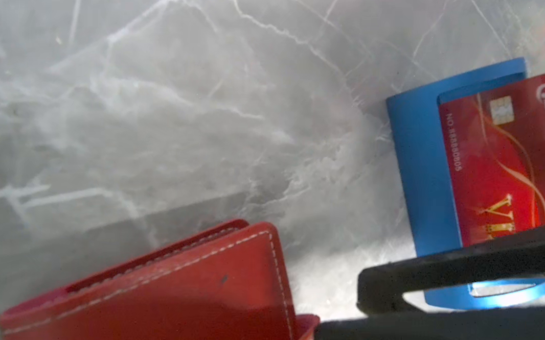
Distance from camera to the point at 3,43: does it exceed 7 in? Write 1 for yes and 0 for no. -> 0
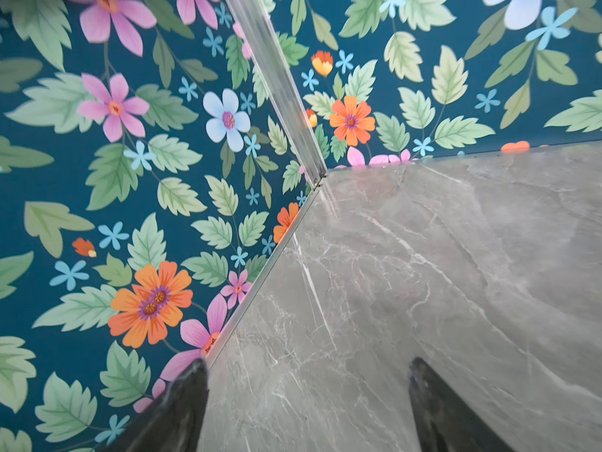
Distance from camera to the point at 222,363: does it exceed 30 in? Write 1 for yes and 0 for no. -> 0
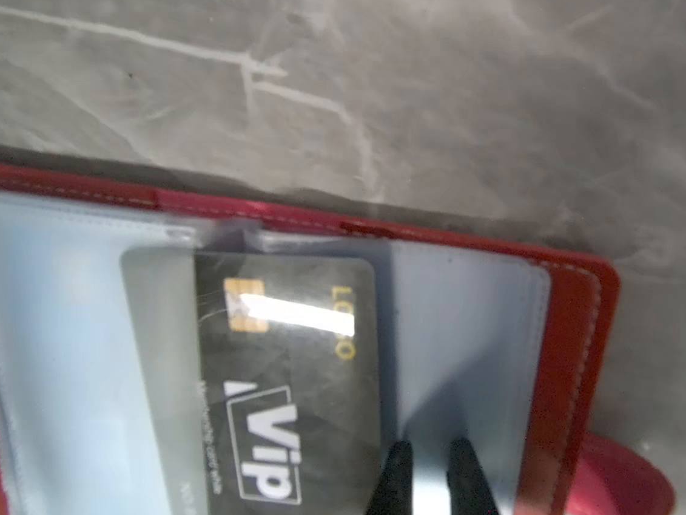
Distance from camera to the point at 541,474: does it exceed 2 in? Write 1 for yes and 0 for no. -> 1
